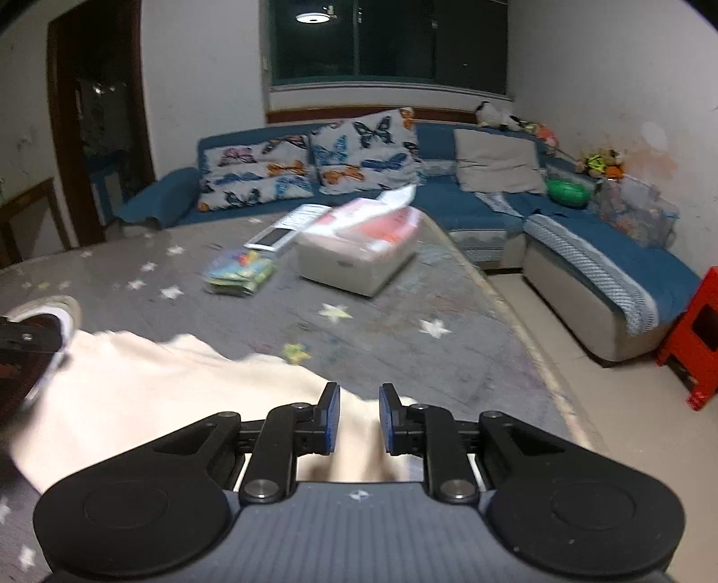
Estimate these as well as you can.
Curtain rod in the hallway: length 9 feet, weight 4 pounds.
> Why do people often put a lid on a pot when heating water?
A lid keeps heat in, so the water boils faster.
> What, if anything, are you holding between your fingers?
Nothing is clearly held
> Estimate how far from the lens the point at <124, 102> is. I need it in centimetres. Digits only.
254
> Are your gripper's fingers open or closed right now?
Open
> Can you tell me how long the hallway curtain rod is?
9 feet
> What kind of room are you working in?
A living room
